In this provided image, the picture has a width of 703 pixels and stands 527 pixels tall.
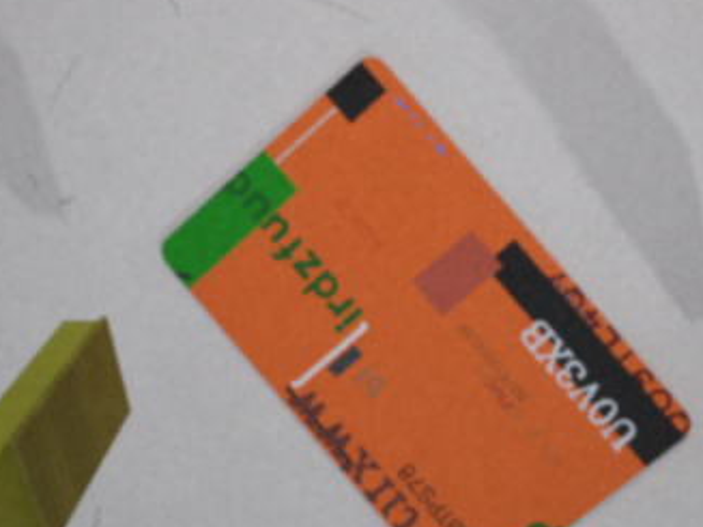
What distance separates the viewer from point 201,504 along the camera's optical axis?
0.455ft

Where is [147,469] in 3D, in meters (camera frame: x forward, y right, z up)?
(0.140, -0.038, -0.039)

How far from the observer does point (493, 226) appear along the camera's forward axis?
0.392ft

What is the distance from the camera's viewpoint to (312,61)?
12.3 cm

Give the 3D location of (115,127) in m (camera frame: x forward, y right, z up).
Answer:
(0.133, -0.043, 0.025)

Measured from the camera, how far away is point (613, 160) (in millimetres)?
114

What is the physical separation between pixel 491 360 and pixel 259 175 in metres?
0.053

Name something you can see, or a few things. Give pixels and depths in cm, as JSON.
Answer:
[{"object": "card", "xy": [422, 334], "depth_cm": 12.5}]

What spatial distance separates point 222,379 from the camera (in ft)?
0.442

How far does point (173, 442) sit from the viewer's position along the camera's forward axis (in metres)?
0.138

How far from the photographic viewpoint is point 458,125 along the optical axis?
0.119 meters

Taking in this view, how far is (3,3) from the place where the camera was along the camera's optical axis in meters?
0.135
